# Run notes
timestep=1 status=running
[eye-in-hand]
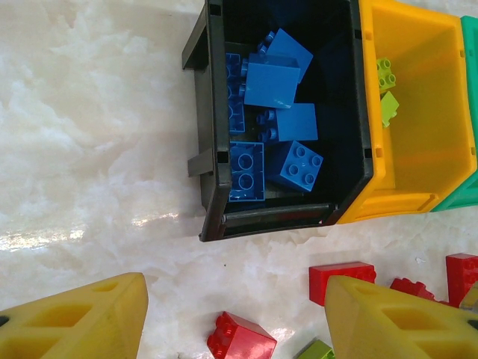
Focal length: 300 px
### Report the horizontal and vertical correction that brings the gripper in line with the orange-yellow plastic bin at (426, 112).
That's 188 millimetres to the right and 7 millimetres up.

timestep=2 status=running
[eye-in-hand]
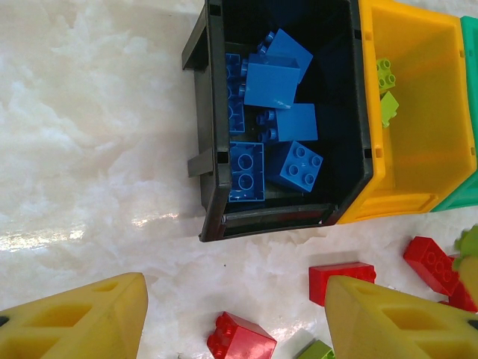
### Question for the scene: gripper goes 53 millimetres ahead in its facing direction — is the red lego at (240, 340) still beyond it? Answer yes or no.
yes

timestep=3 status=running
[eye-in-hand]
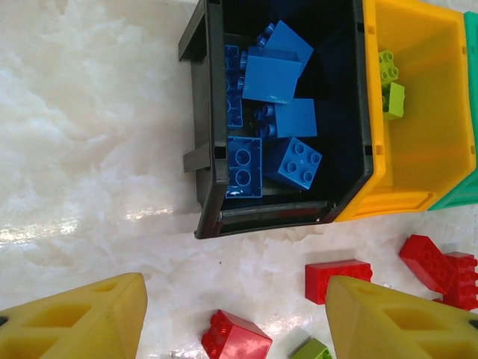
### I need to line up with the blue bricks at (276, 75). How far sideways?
I'd say 29 millimetres to the right.

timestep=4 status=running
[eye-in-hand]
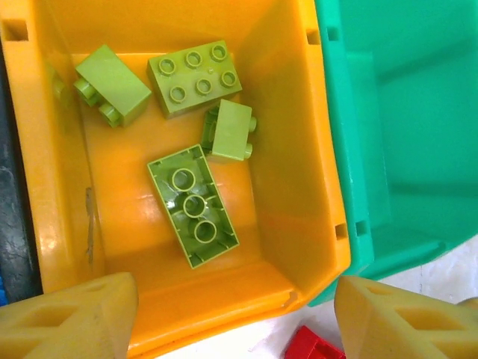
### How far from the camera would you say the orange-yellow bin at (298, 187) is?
The camera is 149 millimetres from the orange-yellow bin at (298, 187).

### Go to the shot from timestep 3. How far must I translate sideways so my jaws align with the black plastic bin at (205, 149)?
It comes to 18 millimetres to the left.

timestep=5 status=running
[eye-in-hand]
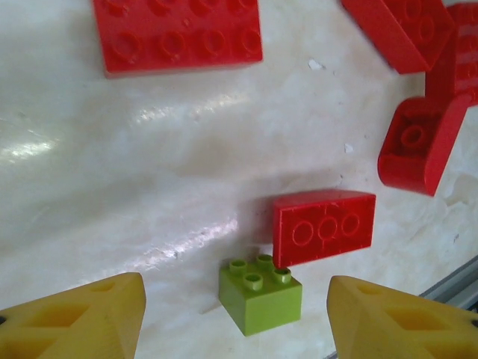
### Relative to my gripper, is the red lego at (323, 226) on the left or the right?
Right, I think.

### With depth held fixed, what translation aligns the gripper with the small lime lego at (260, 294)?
Go 11 millimetres to the right and 33 millimetres down.

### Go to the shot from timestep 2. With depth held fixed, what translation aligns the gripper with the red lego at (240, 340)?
4 millimetres to the right and 132 millimetres down to line up with the red lego at (240, 340).

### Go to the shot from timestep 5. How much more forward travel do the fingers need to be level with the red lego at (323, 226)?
59 millimetres more.

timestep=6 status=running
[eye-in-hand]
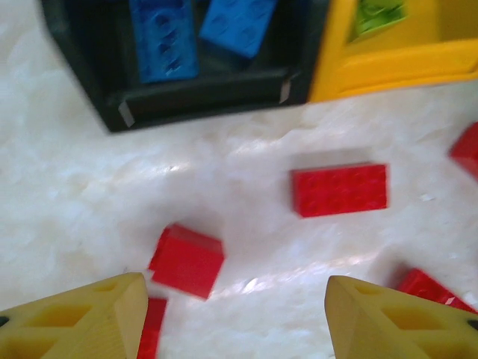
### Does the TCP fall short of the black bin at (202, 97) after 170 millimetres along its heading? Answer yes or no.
no

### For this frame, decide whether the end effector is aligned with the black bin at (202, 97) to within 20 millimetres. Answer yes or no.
no

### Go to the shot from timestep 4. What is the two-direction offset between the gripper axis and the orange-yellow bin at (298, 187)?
Just 32 millimetres to the right and 4 millimetres up.

